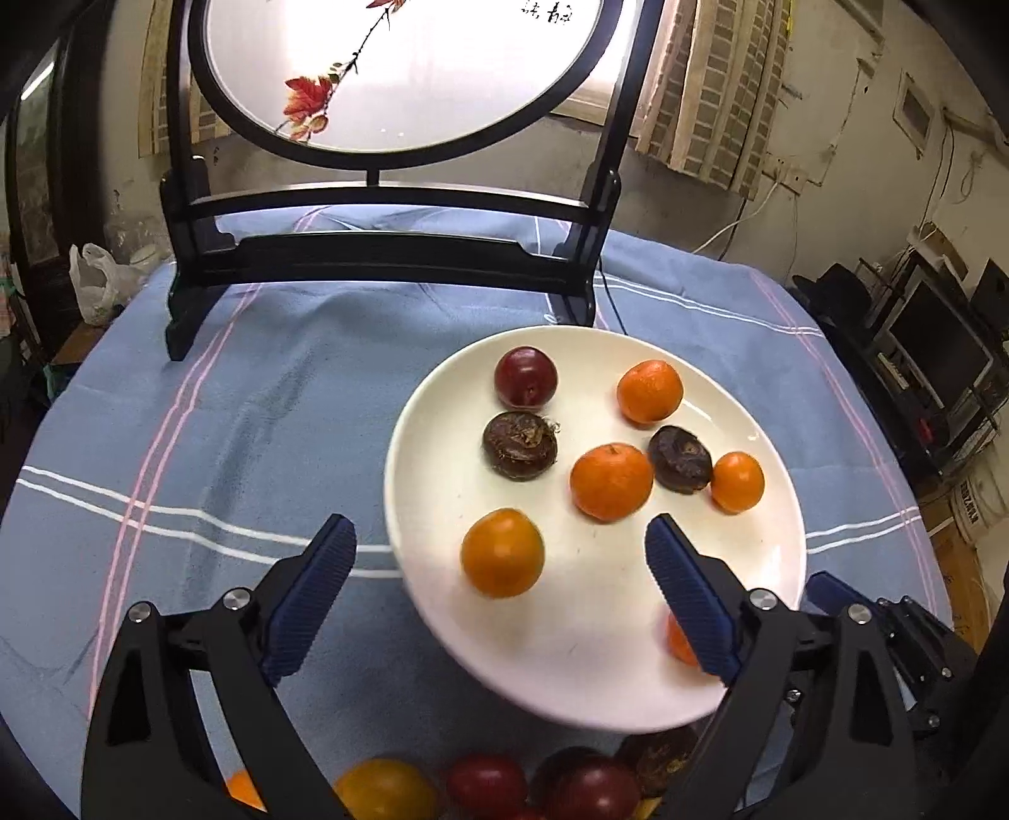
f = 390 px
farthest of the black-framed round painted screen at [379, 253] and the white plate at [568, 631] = The black-framed round painted screen
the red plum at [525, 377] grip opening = 3.9 cm
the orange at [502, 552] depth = 15.3 cm
